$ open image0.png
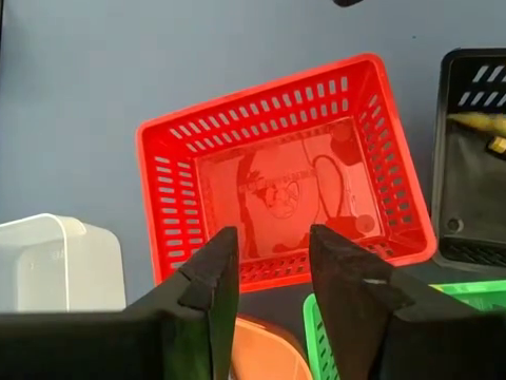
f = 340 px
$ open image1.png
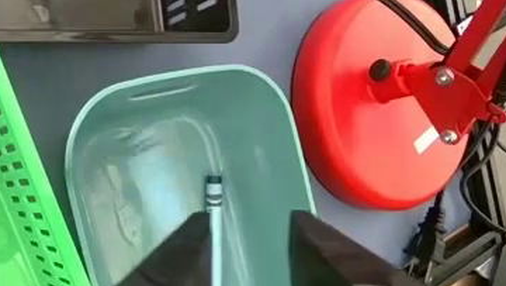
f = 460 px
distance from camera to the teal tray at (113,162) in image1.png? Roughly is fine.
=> Roughly 22 centimeters.
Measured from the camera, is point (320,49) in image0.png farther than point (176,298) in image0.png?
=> yes
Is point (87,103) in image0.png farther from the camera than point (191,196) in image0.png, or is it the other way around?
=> It's point (87,103) in image0.png.
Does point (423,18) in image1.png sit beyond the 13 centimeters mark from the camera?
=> yes
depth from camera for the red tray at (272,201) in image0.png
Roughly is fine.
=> It's roughly 24 centimeters from the lens.
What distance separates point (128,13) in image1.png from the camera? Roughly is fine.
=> The depth is 23 centimeters.
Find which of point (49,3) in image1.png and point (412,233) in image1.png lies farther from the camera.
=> That would be point (412,233) in image1.png.
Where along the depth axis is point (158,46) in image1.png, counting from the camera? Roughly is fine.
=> About 24 centimeters.
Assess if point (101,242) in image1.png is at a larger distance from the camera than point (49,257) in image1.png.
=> yes
